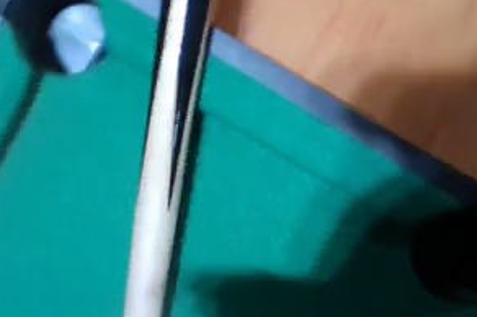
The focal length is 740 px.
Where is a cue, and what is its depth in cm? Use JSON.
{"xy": [182, 46], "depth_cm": 26.2}
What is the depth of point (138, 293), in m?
0.258
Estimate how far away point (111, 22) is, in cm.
28.1
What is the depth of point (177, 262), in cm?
29.6
